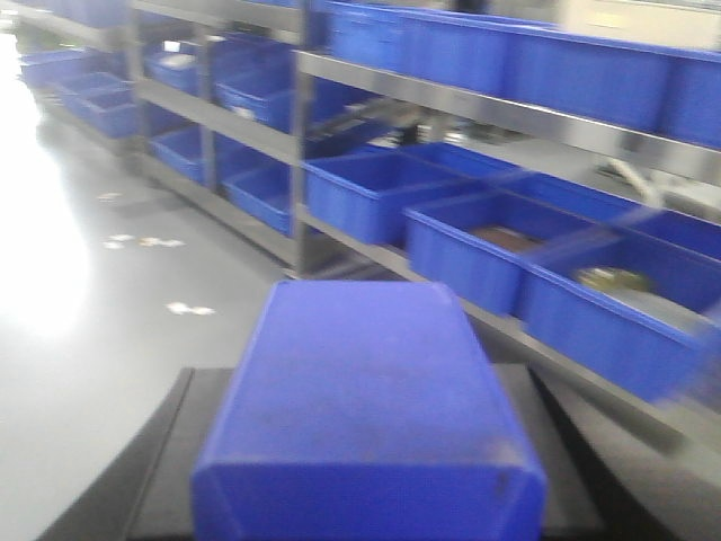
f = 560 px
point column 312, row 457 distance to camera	7 centimetres
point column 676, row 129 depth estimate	107 centimetres
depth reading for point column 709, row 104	101 centimetres
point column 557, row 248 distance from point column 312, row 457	135 centimetres
